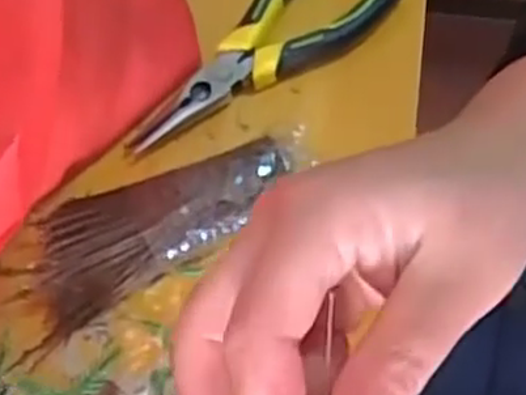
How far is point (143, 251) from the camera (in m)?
0.382
